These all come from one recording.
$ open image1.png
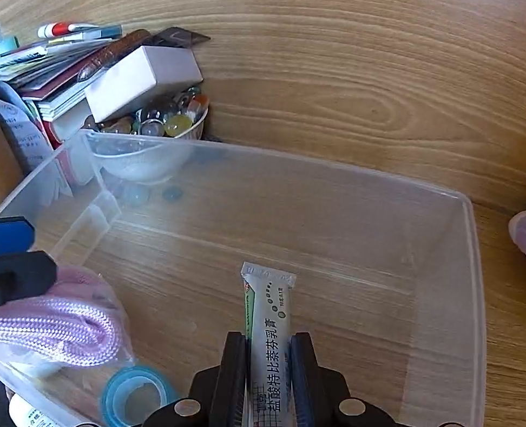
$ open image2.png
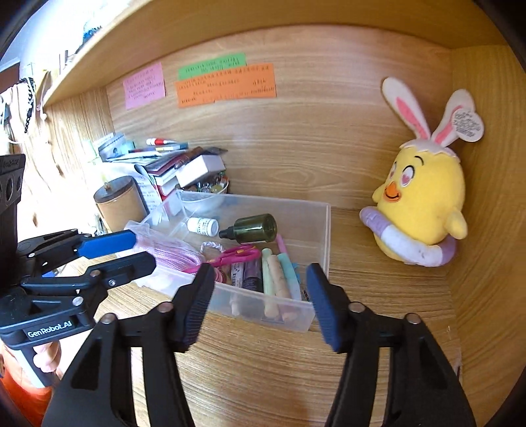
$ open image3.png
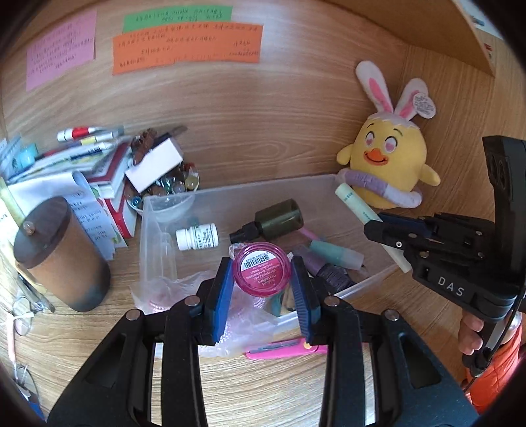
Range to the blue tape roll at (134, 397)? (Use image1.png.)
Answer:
about 14.0 centimetres
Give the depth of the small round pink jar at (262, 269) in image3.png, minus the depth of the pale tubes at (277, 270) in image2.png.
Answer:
-11.6 centimetres
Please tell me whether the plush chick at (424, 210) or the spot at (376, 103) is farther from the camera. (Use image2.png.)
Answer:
the spot at (376, 103)
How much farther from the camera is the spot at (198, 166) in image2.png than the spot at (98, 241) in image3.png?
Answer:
14.5 centimetres
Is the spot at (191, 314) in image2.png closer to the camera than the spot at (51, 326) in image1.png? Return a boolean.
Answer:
true
